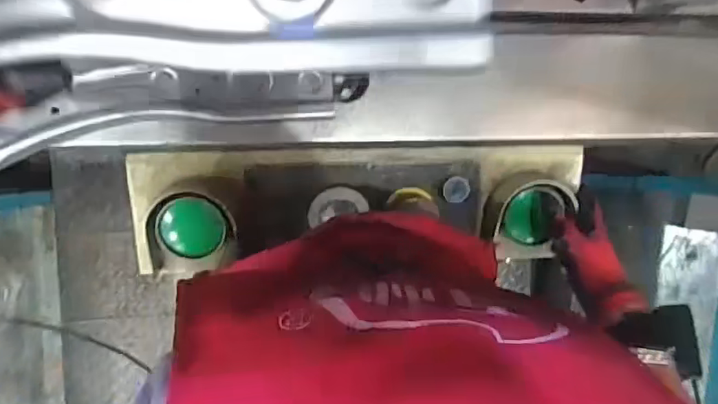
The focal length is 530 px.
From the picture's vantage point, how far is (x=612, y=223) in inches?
59.97

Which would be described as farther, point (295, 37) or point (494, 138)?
point (494, 138)

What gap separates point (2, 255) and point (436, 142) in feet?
3.950

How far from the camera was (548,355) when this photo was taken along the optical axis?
0.245 m

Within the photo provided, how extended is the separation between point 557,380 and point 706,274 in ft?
5.215

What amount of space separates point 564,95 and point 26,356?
1.424 meters

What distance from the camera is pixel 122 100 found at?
20.37 inches

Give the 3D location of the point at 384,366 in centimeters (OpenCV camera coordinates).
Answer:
(1.1, 6.8, 22.0)

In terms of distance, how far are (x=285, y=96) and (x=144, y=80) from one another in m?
0.137

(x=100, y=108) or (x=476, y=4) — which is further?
(x=100, y=108)

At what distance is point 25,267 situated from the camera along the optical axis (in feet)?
4.365

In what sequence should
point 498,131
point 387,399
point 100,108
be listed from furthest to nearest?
point 498,131 → point 100,108 → point 387,399

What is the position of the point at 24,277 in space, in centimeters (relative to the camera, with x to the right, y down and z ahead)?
(-84.1, 18.9, 133.0)

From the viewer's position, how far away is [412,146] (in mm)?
580

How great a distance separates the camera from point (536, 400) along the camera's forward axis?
0.219m

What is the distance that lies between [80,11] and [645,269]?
164.5 centimetres

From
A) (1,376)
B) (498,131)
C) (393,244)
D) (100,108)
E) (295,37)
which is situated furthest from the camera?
(1,376)

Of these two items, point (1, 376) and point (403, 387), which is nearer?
point (403, 387)

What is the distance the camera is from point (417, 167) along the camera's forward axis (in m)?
0.583

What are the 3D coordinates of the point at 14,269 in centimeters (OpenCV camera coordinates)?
(-85.5, 16.8, 131.3)

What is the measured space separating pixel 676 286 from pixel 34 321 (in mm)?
1762

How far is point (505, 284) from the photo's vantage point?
2.582 ft

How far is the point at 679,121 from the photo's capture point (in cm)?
74.1
